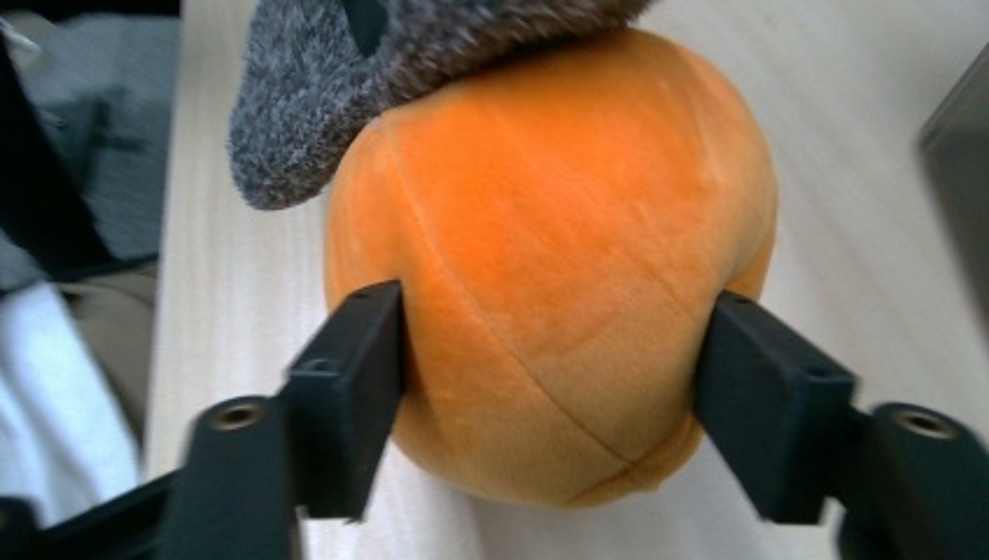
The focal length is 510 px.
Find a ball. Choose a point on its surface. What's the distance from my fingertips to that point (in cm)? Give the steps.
Where the fingertips would meet: pixel (534, 309), depth ≈ 11.2 cm
Ball: pixel (549, 234), depth ≈ 7.9 cm
Forward = object depth − fingertip depth = 7.9 − 11.2 = -3.3 cm
Right of the fingertips ≈ 0.0 cm
Down from the fingertips ≈ -1.4 cm
Distance = √(forward² + right² + down²) = √((-3.3)² + 0.0² + (-1.4)²) = 3.6 cm
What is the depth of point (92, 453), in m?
0.24
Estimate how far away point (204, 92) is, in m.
0.27
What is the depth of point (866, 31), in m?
0.30
